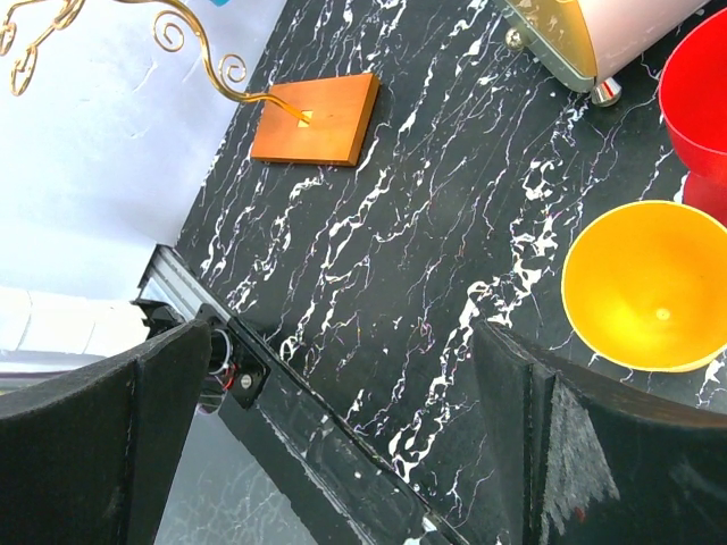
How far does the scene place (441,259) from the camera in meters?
0.478

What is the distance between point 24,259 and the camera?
0.705 meters

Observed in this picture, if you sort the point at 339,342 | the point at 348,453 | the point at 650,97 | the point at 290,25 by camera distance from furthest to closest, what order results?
the point at 290,25 > the point at 339,342 > the point at 348,453 > the point at 650,97

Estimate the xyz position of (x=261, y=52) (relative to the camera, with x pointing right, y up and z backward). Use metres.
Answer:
(-0.180, 0.393, -0.780)

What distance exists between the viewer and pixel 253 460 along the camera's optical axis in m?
0.586

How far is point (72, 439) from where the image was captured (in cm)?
7.5

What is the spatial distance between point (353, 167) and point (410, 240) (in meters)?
0.143

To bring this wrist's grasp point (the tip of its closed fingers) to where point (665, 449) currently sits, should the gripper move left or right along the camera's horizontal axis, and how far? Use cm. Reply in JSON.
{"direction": "right", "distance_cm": 4.8}

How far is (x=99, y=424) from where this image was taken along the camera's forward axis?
3.26 inches

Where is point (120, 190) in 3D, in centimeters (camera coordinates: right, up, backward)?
(-41.3, 14.7, -75.3)

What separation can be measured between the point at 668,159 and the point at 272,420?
1.694 feet

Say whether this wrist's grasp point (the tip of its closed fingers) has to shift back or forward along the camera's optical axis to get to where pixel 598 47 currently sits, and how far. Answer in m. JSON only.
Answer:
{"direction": "forward", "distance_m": 0.143}

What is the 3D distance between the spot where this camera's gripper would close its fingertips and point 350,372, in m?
0.382

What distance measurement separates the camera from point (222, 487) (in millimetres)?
614

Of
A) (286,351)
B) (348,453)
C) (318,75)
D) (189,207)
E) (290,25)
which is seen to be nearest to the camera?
(348,453)

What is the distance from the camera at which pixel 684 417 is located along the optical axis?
0.066 metres

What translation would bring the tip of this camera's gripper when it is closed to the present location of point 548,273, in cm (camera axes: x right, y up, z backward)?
(17.6, 2.0, -25.8)

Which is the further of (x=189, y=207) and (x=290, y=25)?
(x=189, y=207)

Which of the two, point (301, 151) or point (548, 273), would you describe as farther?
point (301, 151)

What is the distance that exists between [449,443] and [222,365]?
0.349 metres

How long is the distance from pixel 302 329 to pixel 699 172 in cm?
44.5

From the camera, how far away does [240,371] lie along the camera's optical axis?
629mm

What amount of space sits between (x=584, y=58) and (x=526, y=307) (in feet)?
0.685

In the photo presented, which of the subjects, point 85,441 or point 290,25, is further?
point 290,25

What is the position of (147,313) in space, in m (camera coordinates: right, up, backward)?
(-0.270, -0.046, -0.552)

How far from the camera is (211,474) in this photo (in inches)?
24.86

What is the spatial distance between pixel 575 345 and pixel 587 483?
337mm
